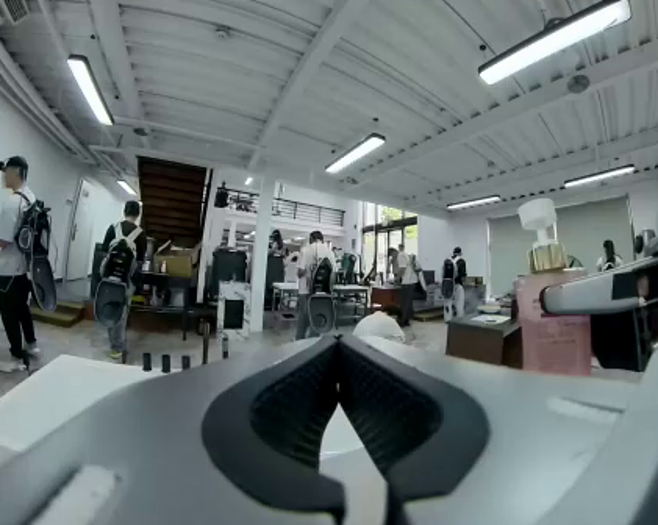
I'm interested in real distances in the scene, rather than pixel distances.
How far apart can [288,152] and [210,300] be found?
2.759 meters

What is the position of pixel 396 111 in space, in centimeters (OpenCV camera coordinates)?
(74.5, -165.7, 220.9)

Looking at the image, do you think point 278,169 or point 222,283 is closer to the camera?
point 222,283

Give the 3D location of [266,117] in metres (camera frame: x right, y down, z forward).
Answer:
(-0.788, -1.740, 2.494)

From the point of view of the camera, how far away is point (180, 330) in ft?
10.807

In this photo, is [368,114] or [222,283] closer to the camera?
[368,114]

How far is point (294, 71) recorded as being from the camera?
1.688 meters

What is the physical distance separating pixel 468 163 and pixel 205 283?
4854 mm

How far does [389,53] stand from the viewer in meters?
1.423

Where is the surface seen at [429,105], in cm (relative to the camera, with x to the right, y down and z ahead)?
(106.7, -164.3, 202.5)

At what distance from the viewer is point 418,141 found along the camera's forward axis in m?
2.794

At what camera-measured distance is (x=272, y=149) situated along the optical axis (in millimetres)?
3056

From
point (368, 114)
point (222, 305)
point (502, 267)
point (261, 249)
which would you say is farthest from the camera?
point (502, 267)

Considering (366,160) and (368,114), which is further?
(366,160)

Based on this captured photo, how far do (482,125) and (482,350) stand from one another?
228.5 cm

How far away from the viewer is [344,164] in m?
2.970

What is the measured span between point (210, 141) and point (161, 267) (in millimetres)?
2028

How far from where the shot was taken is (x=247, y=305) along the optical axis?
3.360 metres

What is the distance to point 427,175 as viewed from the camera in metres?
3.967

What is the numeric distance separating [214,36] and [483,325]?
10.377ft

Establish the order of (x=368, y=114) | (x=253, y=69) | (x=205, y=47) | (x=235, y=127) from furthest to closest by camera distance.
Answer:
(x=235, y=127) > (x=368, y=114) > (x=253, y=69) > (x=205, y=47)

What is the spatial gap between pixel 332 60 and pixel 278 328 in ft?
12.318

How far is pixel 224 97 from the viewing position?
6.842ft
